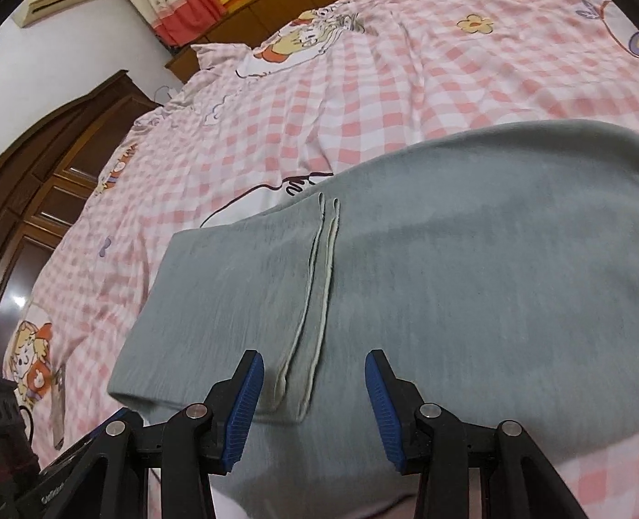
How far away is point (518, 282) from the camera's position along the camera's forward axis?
105 mm

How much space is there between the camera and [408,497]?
0.280 ft

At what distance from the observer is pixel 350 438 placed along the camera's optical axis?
108 mm

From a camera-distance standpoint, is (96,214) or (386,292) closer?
(386,292)

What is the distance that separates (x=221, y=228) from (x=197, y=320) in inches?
3.17

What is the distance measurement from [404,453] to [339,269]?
0.340ft

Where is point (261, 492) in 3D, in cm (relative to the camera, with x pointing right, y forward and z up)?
(-3.0, 10.8, -11.9)

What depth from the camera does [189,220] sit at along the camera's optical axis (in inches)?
12.56

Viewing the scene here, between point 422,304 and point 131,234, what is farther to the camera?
point 131,234

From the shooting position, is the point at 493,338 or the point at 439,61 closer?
the point at 493,338

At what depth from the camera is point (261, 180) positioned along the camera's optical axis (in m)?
0.271

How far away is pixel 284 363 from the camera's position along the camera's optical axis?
5.40 inches

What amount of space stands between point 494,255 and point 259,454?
6.07 inches

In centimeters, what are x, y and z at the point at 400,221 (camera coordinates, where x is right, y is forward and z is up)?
(4.3, 14.5, 2.1)

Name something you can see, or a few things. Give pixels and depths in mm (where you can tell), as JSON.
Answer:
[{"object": "phone", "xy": [58, 398]}, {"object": "dark wooden wardrobe", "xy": [40, 196]}, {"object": "bed cover", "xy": [269, 113], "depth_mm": 313}, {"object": "pants", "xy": [453, 297], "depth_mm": 118}]

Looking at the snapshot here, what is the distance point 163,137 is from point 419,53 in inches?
24.07

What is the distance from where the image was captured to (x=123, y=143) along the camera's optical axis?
2.595 feet

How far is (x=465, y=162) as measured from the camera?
0.457ft
